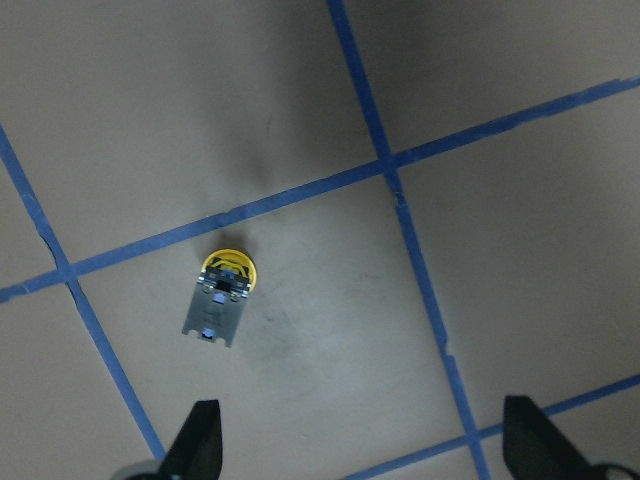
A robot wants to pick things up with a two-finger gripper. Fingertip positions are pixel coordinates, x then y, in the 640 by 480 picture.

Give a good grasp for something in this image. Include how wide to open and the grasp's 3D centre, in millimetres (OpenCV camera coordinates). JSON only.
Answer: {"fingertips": [[181, 283], [262, 301]], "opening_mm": 54, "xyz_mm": [-71, 35, 313]}

